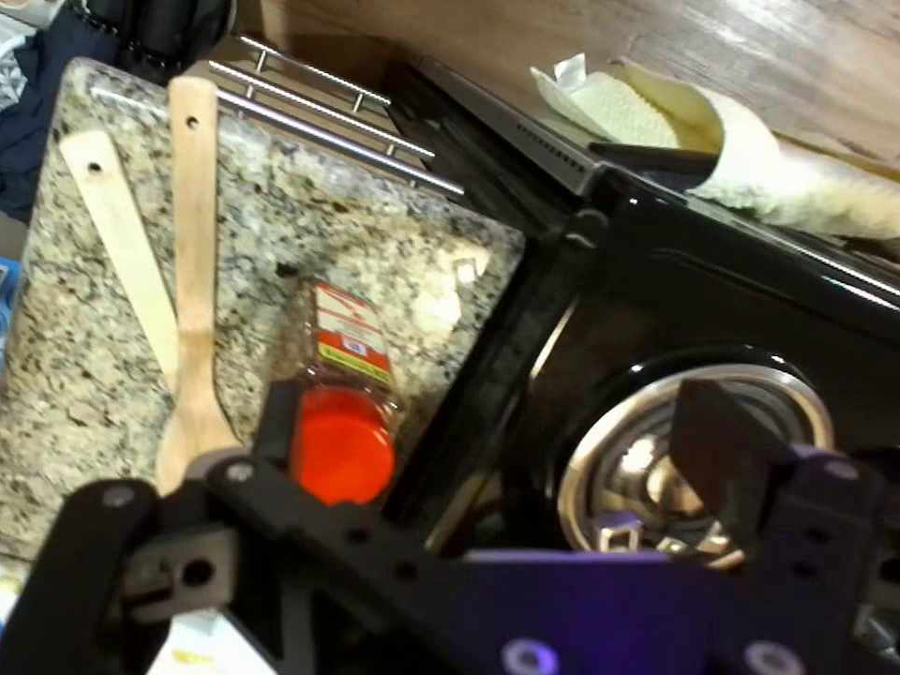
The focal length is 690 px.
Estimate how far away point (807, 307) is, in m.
0.401
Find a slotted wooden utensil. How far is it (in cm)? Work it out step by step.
Location: (85, 148)
Edge pixels: (80, 132), (177, 347)
Apparent size = sqrt((177 - 80)**2 + (347 - 132)**2) = 236 px
Physical size ~ 13.5 cm
Distance from the camera = focal length * physical size / apparent size = 690 * 13.5 / 236 = 39.5 cm
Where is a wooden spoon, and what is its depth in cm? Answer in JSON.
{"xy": [198, 434], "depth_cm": 45.6}
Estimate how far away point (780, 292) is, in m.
0.395
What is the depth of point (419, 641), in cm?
7.3
